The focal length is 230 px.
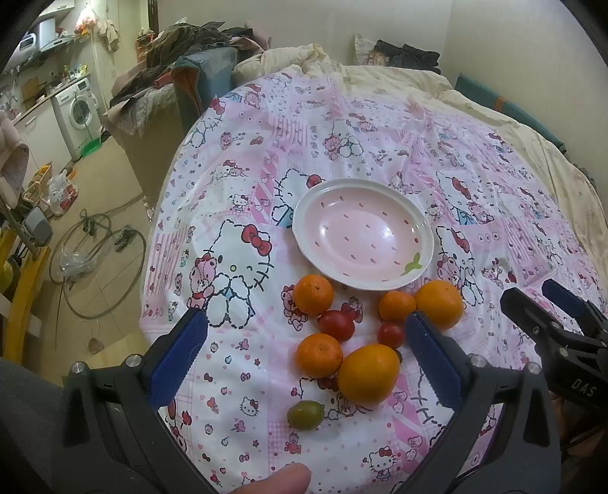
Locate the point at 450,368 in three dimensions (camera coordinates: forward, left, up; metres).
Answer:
(0.060, -0.049, -0.042)

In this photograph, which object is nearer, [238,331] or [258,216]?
[238,331]

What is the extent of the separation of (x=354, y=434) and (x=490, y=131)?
1098mm

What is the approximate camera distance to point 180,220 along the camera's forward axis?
0.329m

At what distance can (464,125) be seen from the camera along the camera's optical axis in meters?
0.685

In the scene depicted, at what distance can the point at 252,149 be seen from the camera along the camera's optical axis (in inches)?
15.93

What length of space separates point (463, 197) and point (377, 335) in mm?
356

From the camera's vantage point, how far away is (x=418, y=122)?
21.12 inches

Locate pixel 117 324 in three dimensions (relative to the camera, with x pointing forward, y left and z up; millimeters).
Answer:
(641, 714, -306)

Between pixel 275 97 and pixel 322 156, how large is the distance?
260 millimetres

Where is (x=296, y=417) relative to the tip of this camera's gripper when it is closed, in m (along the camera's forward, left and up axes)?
(0.028, 0.007, -0.112)

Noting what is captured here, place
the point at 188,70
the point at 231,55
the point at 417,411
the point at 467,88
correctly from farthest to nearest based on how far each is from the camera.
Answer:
the point at 467,88 → the point at 231,55 → the point at 188,70 → the point at 417,411

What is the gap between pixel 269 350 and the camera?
209 millimetres

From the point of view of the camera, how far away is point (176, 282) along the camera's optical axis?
0.827 ft

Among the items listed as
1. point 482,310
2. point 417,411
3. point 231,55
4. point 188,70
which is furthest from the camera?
point 231,55

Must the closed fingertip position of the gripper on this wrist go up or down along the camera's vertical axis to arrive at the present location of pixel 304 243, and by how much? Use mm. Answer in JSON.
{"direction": "up", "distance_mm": 36}

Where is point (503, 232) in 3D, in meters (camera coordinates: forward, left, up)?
(0.329, -0.379, 0.022)

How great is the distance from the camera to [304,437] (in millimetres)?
158

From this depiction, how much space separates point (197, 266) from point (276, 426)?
0.193 metres

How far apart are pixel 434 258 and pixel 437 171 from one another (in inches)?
9.42

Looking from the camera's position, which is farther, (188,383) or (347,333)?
(347,333)

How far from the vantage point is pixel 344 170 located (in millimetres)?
406

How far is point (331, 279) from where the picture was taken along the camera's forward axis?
10.94 inches

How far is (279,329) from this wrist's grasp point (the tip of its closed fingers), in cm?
11.4

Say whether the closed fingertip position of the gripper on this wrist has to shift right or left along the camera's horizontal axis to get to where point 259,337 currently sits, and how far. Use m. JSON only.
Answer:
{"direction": "left", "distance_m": 0.045}

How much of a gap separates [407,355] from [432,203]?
263 mm

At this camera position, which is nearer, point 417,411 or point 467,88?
point 417,411
